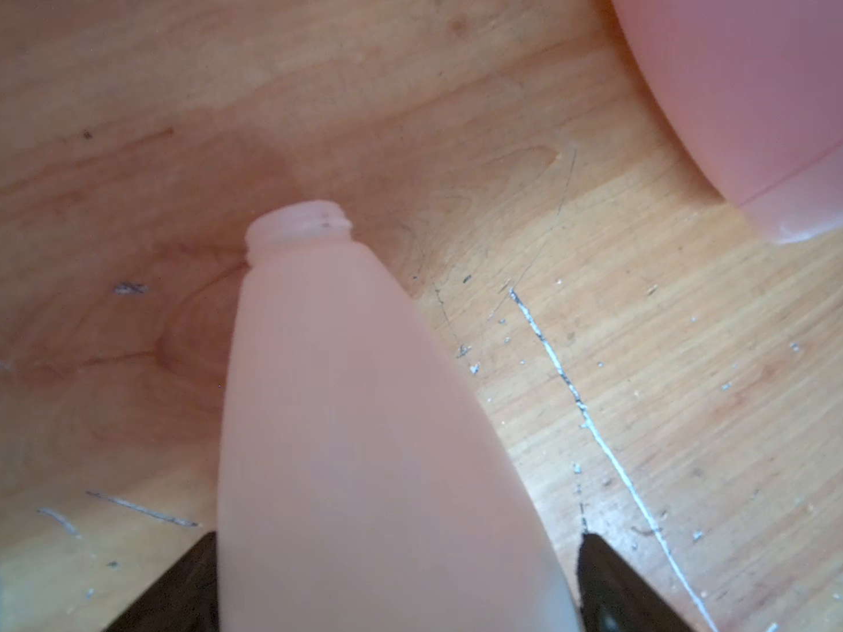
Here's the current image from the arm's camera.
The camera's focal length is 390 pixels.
The lateral move that lines the hand up with the pink bottle at (x=804, y=94) is 3.8 in to the right.
The remaining forward travel before the fingers are even with the pink bottle at (x=804, y=94) is 1.9 in.
To line up on the pink bottle at (x=804, y=94), the camera view shows the gripper should go up.
